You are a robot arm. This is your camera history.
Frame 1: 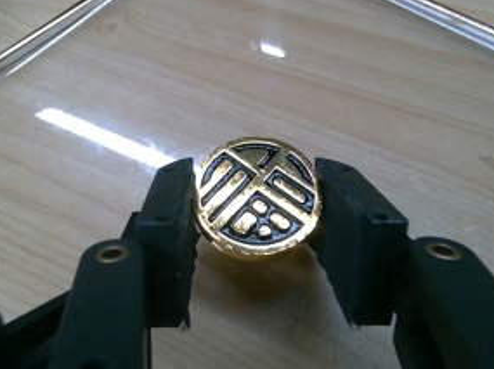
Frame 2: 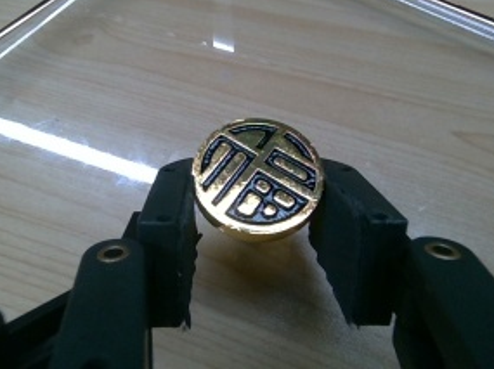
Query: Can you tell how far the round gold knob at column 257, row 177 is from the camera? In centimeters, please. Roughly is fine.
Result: 9
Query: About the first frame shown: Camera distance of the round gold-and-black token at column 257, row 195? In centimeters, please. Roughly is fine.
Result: 9
